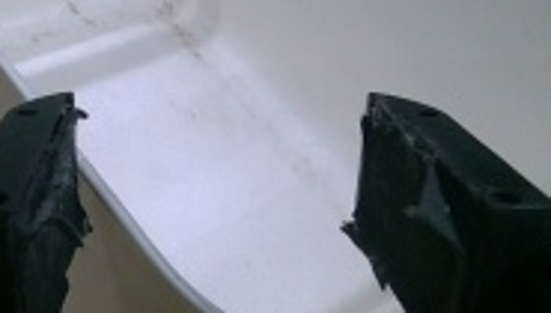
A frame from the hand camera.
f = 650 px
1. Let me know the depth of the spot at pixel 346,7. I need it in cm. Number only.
29.8
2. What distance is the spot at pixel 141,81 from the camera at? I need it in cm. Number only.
32.0
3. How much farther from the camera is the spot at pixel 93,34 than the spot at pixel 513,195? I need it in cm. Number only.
25.1
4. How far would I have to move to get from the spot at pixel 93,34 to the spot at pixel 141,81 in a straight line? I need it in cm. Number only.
4.0
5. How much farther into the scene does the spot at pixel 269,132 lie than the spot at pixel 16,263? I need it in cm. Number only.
25.2
